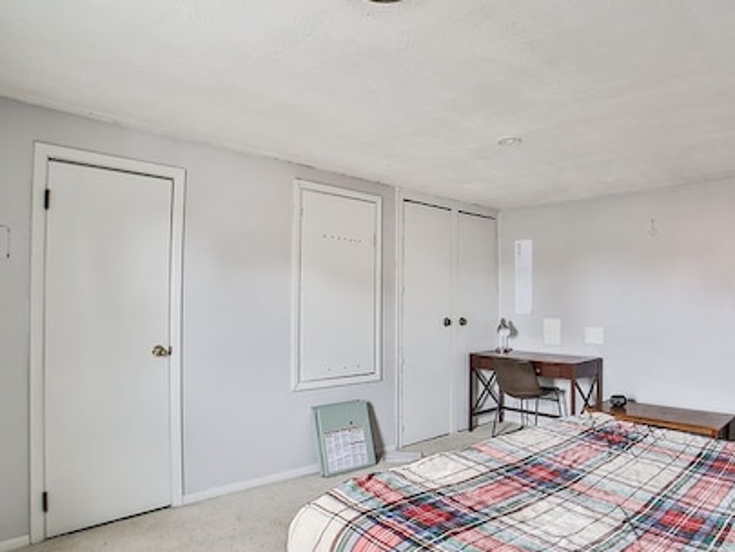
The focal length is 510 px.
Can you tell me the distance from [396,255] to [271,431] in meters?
1.64

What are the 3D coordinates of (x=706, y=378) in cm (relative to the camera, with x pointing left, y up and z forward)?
(-253, -77, 340)

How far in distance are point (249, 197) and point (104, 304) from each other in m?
1.04

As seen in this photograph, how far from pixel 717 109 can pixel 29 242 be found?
3424 mm

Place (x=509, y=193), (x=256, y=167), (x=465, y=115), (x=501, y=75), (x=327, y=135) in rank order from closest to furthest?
(x=501, y=75)
(x=465, y=115)
(x=327, y=135)
(x=256, y=167)
(x=509, y=193)

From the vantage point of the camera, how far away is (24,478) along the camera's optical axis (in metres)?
2.77

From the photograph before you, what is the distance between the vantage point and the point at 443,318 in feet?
14.7

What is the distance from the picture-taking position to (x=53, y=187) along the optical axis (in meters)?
2.89

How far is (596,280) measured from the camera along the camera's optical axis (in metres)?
4.13

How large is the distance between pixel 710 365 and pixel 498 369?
1.64 meters

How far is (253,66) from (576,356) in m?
3.42

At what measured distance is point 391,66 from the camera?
6.74 feet

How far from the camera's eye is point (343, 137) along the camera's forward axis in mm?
2985

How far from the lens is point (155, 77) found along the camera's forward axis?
2.36 meters

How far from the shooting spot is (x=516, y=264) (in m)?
4.80

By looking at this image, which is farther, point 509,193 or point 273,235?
point 509,193

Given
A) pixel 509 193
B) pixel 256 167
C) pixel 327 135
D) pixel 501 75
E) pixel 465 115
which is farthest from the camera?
pixel 509 193

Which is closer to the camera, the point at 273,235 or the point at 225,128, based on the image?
the point at 225,128

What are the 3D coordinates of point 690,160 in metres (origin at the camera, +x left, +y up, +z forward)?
(-2.08, 0.75, 3.00)

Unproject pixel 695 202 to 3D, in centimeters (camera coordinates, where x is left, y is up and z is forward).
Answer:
(-249, 56, 351)

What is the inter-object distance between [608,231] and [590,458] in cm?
266

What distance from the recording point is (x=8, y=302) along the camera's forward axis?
276cm

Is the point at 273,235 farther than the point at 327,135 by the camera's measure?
Yes
